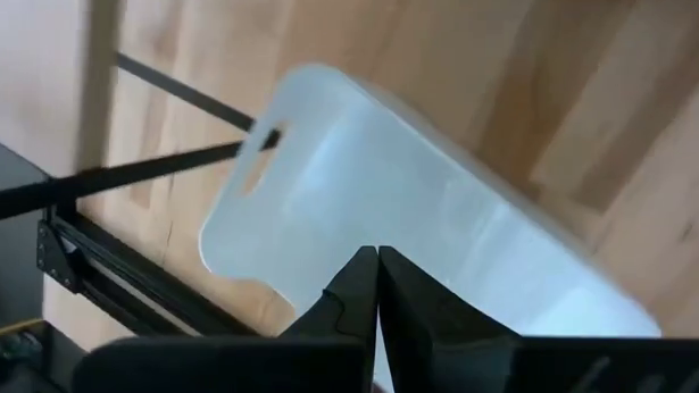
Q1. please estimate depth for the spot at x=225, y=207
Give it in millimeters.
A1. 304 mm

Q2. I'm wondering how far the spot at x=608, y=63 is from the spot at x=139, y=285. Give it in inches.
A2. 16.0 in

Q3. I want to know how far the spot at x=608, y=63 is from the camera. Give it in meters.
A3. 0.189 m

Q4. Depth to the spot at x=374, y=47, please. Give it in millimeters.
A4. 229 mm

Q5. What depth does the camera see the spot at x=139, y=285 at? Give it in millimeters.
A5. 353 mm

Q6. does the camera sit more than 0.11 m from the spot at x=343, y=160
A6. yes

